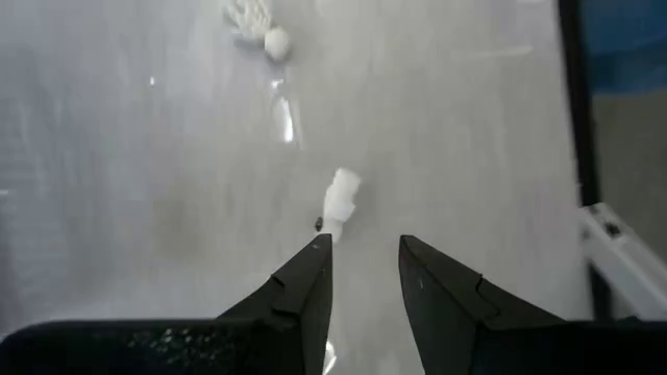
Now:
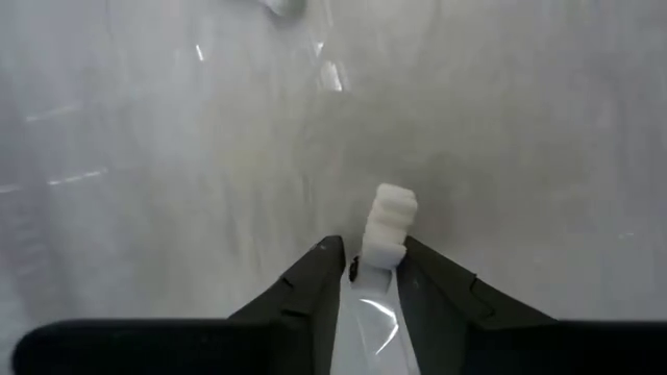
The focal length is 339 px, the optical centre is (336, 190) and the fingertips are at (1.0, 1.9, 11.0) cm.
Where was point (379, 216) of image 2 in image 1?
[337, 186]
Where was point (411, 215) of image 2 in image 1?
[356, 186]
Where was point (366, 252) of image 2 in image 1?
[327, 210]
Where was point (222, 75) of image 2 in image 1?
[233, 95]
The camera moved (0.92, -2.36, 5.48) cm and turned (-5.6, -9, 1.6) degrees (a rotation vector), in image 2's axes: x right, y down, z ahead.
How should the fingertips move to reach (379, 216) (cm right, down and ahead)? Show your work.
Same point in image 1: (337, 186)
Lens distortion: small
Corrected for the turn = (337, 186) rotated by (5.6, 9, -1.6) degrees = (390, 152)
Disparity in y = 152 - 216 = -64 px
Pixels from centre = 152 - 190 = -38 px
Depth = (focal length * move down - pixels from centre * move ahead) / disparity = (339 * (-2.36) - (-38) * 5.48) / (-64) = (-800.04 - (-208.24)) / (-64) = -591.8 / (-64) = 9.2 cm
Right of the camera = (x - centre x) * depth / focal length = (379 - 336) * 9.2 / 339 = 1.2 cm
Down from the camera = (y - centre y) * depth / focal length = (216 - 190) * 9.2 / 339 = 0.7 cm
From the fingertips = (right, down, depth) - fingertips = (1.2, 0.7, 9.2) - (1.0, 1.9, 11.0) = (0.2, -1.2, -1.8) cm
Would closing now pinch that exact spot? maybe
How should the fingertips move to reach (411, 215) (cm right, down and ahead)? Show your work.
Same point in image 1: (356, 186)
Lens distortion: small
Corrected for the turn = (356, 186) rotated by (5.6, 9, -1.6) degrees = (410, 151)
Disparity in y = 151 - 215 = -64 px
Pixels from centre = 151 - 190 = -39 px
Depth = (focal length * move down - pixels from centre * move ahead) / disparity = (339 * (-2.36) - (-39) * 5.48) / (-64) = (-800.04 - (-213.72)) / (-64) = -586.32 / (-64) = 9.2 cm
Right of the camera = (x - centre x) * depth / focal length = (411 - 336) * 9.2 / 339 = 2.0 cm
Down from the camera = (y - centre y) * depth / focal length = (215 - 190) * 9.2 / 339 = 0.7 cm
From the fingertips = (right, down, depth) - fingertips = (2.0, 0.7, 9.2) - (1.0, 1.9, 11.0) = (1.0, -1.2, -1.8) cm
Would closing now pinch that exact spot? maybe
